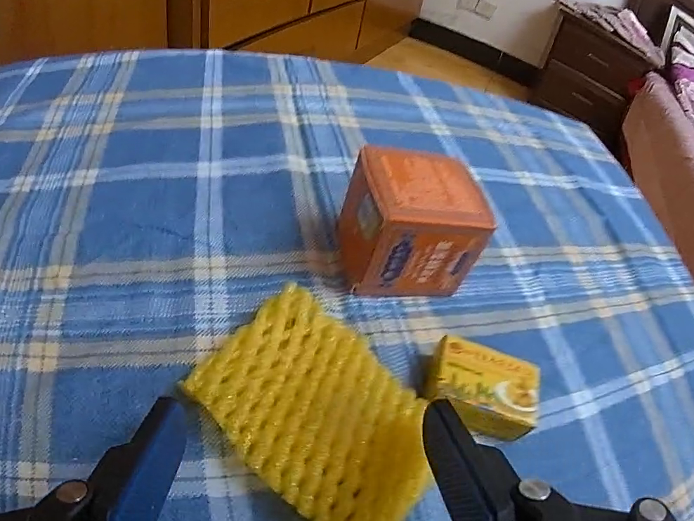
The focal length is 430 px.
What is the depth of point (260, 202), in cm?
20.1
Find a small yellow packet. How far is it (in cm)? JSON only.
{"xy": [492, 387], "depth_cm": 14.0}
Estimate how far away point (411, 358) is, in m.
0.162
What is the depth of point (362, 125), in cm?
25.7
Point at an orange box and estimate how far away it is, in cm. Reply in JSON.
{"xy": [414, 219], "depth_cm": 14.4}
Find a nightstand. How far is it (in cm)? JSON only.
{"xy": [589, 67], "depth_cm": 127.6}
